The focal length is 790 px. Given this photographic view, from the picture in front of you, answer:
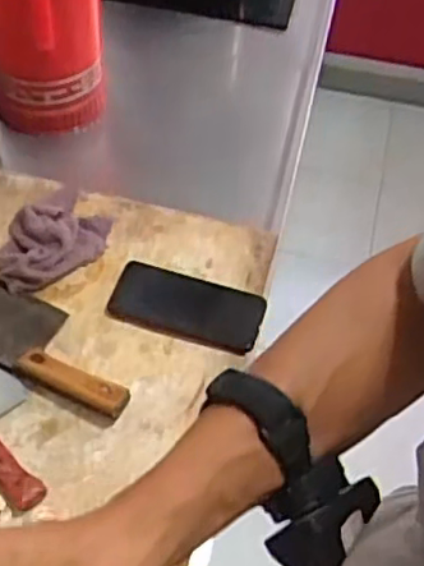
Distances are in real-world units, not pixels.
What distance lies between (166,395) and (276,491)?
1.319ft

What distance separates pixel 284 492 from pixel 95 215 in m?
0.597

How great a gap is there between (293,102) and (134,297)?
628mm

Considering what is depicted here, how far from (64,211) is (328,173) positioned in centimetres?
148.3

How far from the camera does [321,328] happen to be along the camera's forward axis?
445mm

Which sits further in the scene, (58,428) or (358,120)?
(358,120)

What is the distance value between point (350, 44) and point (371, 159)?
0.314m

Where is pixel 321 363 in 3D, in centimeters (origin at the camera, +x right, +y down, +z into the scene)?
(5.8, 4.4, 42.8)

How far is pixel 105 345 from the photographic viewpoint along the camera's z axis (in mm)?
832

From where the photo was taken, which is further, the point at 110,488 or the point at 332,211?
the point at 332,211

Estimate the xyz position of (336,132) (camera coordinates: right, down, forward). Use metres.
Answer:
(0.345, -0.418, 2.318)

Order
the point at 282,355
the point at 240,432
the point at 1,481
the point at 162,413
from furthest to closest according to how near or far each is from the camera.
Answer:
the point at 162,413
the point at 1,481
the point at 282,355
the point at 240,432

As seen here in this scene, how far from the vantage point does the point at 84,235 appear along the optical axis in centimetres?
90.4

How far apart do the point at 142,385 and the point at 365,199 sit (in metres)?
1.601

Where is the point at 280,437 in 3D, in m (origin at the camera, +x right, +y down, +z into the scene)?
(0.034, 0.077, 0.392)

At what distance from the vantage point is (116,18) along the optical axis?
4.021 ft

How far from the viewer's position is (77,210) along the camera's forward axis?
935 millimetres

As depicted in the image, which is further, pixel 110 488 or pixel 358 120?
pixel 358 120

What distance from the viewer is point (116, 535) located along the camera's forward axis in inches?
13.12

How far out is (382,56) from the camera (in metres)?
2.244

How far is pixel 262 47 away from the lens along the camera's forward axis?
1.305 m

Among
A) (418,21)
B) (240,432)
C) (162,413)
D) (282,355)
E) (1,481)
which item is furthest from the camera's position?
(418,21)

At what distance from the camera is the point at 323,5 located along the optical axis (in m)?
1.400
